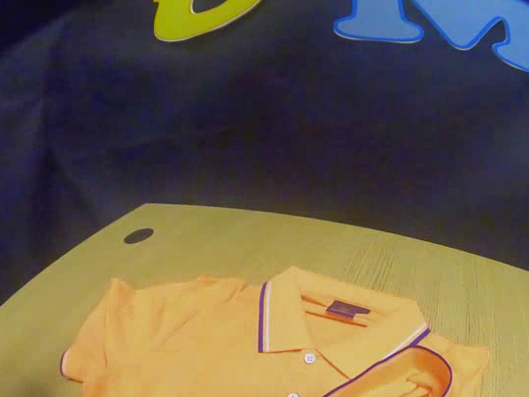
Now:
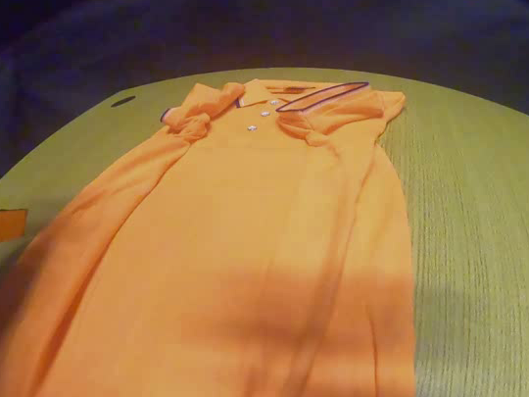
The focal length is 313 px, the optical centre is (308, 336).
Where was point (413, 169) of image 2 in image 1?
out of view
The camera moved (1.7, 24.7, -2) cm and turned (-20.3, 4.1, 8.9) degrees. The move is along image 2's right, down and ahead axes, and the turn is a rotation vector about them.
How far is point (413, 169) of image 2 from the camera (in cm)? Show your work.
Same point in image 1: out of view, so can't triangulate
Estimated depth ~ 22.2 cm
